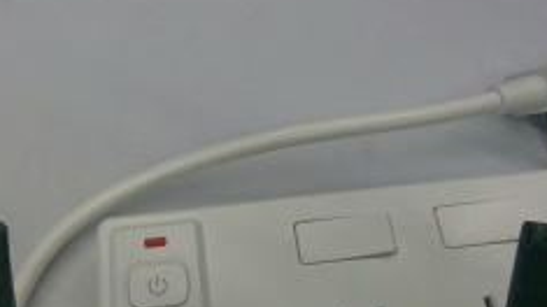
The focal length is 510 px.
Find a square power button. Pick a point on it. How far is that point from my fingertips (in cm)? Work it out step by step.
Where the fingertips would meet: at (251, 236), depth ≈ 11.2 cm
Square power button: at (159, 289), depth ≈ 15.2 cm
Forward = object depth - fingertip depth = 15.2 - 11.2 = 4.0 cm
Right of the fingertips ≈ -2.4 cm
Down from the fingertips ≈ 1.8 cm
Straight-line distance = √(forward² + right² + down²) = √(4.0² + (-2.4)² + 1.8²) = 5.0 cm
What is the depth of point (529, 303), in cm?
8.5
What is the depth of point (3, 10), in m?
0.234
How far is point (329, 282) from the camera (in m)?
0.152
